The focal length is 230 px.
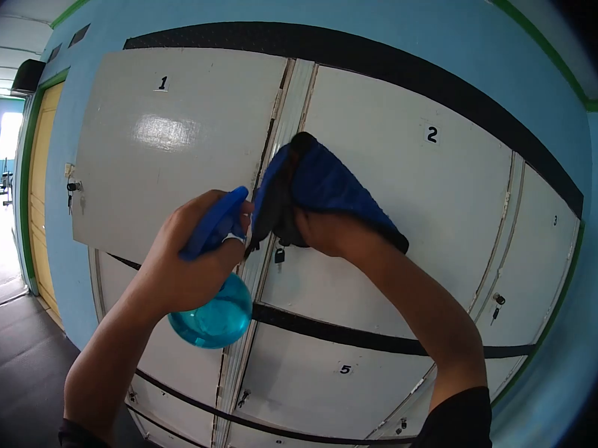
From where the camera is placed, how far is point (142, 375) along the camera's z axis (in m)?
0.49

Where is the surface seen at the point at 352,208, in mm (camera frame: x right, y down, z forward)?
(69, -20, 288)

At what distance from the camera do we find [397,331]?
1.247 ft

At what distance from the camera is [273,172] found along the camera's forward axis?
0.31 metres

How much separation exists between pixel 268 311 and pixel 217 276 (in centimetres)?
25.8

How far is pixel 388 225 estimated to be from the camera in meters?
0.30

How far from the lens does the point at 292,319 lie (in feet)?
1.29

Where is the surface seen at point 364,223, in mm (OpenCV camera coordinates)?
(85, -1, 293)

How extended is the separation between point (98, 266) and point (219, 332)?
0.50 meters

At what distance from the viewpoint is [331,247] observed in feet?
1.05

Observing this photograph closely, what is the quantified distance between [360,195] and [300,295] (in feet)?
0.65

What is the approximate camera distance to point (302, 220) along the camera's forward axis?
1.094 ft

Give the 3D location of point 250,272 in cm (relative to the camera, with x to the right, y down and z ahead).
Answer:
(-8.3, 8.5, 38.5)

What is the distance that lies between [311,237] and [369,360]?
311mm

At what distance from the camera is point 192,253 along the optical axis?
16.2 centimetres

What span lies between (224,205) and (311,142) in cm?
18.0

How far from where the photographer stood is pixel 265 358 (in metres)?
0.45
